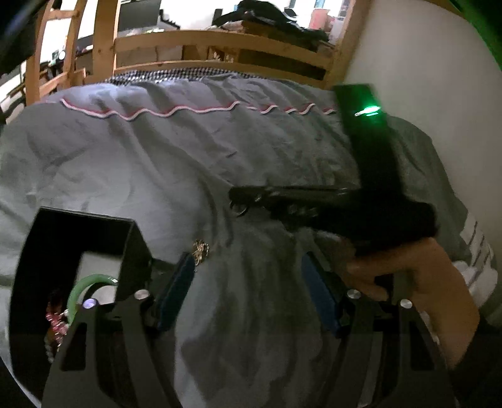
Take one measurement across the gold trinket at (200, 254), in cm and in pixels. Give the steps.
Physical size: about 2.4 cm
Endpoints: (199, 264), (202, 240)
Size in the image = sqrt((202 - 199)^2 + (264 - 240)^2) = 24 px
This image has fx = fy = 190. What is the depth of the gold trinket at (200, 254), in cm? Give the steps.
Distance from the camera = focal length * physical size / size in the image = 190 * 2.4 / 24 = 19.0 cm
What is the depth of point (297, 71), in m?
0.772
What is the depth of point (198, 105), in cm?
33.2
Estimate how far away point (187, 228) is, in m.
0.193
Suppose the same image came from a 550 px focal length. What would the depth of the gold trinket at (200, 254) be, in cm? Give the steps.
Distance from the camera = focal length * physical size / size in the image = 550 * 2.4 / 24 = 55.0 cm
